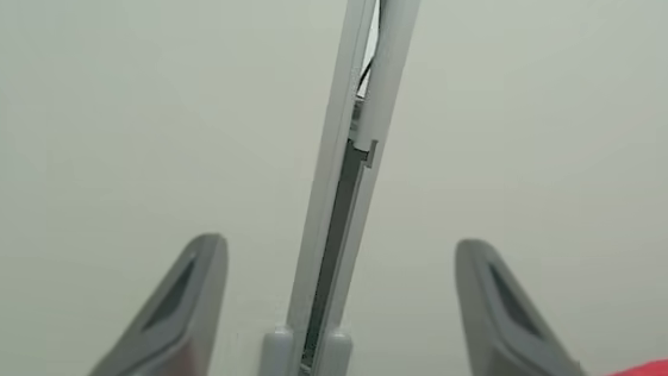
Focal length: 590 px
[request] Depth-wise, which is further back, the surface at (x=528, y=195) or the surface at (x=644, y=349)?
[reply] It's the surface at (x=644, y=349).
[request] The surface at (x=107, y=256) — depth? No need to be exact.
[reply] I'd say 677 mm.
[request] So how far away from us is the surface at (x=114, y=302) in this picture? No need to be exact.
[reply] That's 695 mm.
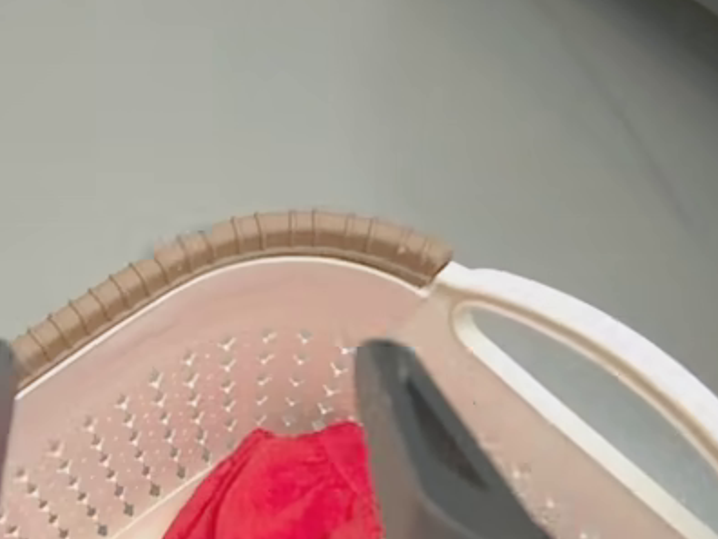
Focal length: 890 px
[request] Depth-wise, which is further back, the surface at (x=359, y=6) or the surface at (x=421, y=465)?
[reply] It's the surface at (x=359, y=6).
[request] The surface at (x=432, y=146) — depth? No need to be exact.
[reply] I'd say 460 mm.
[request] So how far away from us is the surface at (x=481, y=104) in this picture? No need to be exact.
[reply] That's 476 mm.
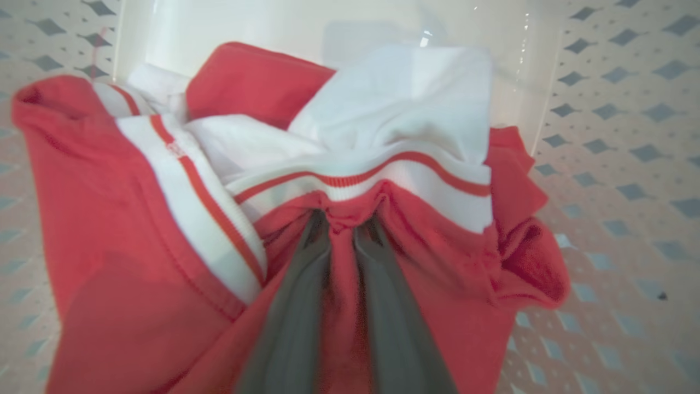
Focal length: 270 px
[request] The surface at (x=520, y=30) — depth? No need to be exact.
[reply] I'd say 118 mm.
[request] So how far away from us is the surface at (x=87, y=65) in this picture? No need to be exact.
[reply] That's 109 mm.
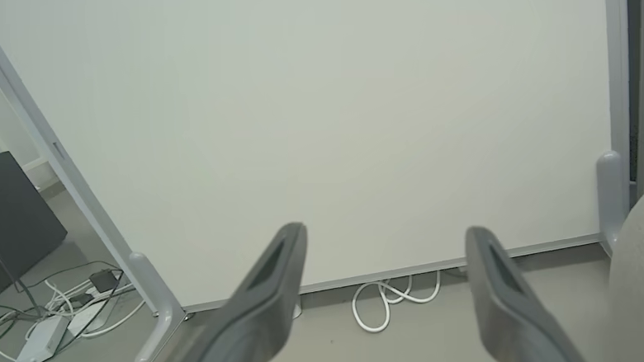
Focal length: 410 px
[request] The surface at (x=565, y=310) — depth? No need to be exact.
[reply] I'd say 648 mm.
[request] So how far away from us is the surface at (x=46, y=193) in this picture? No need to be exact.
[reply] That's 2584 mm.
